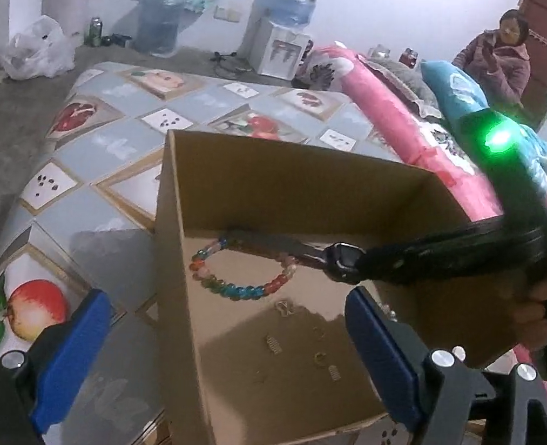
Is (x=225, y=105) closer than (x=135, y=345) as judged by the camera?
No

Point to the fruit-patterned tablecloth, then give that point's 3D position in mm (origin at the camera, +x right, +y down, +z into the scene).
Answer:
(97, 164), at (-198, -65, 334)

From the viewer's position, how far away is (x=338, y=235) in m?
0.389

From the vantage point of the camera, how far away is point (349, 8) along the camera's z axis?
190.0 centimetres

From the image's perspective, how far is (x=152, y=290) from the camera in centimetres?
26.4

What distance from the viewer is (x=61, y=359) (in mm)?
70

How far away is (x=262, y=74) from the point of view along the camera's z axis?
2.006 meters

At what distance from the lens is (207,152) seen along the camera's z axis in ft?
0.859

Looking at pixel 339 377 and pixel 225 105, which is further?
pixel 225 105

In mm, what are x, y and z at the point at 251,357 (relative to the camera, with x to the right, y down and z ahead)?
(-16, 109, 254)

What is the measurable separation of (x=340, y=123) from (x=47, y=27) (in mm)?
1675

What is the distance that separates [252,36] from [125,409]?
2275 millimetres

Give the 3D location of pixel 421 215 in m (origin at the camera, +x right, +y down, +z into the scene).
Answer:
(0.179, -0.007, 0.373)

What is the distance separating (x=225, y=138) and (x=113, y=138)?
0.659 feet

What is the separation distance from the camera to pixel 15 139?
89.5 cm

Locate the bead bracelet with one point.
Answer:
[240,270]

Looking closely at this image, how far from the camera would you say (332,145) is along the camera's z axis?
555 millimetres

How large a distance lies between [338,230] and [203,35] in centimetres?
203.4

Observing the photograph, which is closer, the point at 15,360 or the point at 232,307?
the point at 15,360

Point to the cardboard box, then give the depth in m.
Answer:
(281, 186), 0.312 m
